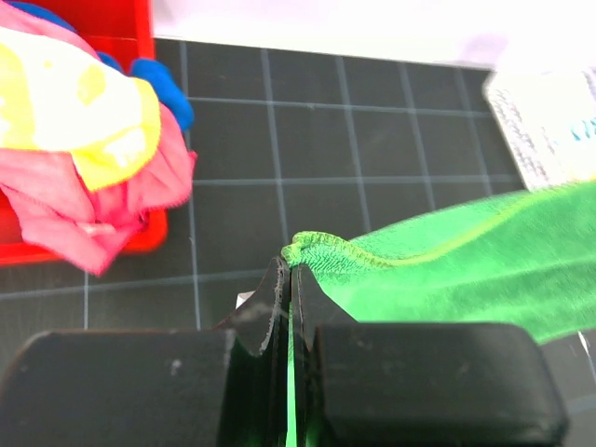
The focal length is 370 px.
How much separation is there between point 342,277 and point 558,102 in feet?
2.01

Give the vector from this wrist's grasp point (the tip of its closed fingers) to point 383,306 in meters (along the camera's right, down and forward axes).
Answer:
(0.051, 0.028, 0.056)

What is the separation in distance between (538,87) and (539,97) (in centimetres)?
2.1

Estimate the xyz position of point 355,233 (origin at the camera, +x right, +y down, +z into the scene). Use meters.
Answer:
(0.070, 0.010, 0.456)

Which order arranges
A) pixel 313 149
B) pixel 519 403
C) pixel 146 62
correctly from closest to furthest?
pixel 519 403 < pixel 146 62 < pixel 313 149

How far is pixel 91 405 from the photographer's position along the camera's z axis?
0.03 m

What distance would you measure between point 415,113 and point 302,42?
0.627 ft

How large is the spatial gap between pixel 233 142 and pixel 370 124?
0.19 m

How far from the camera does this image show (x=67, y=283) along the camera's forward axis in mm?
352

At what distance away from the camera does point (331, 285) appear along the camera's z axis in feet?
0.55

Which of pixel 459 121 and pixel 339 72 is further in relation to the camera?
pixel 459 121

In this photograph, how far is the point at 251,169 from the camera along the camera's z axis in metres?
0.44

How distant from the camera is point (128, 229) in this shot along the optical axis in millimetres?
310

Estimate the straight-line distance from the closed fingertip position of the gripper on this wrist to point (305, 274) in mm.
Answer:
26

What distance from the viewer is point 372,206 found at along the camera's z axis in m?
0.47

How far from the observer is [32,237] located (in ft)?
0.93

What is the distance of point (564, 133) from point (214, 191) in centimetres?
55.2

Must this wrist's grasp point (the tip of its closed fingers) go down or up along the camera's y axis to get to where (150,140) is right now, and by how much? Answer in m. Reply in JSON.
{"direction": "up", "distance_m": 0.086}

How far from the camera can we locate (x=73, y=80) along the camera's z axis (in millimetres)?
279

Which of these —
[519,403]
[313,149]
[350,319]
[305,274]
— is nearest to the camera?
[519,403]

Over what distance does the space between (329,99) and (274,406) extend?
1.581 feet

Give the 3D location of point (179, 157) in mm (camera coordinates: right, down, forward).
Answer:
(-108, -61, 329)

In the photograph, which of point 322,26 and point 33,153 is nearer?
point 33,153

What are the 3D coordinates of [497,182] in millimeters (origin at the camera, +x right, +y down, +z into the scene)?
(298, -64, 544)

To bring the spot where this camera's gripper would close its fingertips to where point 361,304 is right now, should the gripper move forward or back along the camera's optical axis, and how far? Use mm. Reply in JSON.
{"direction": "forward", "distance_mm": 43}

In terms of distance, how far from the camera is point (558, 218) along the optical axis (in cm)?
24.9

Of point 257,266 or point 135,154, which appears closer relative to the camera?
point 135,154
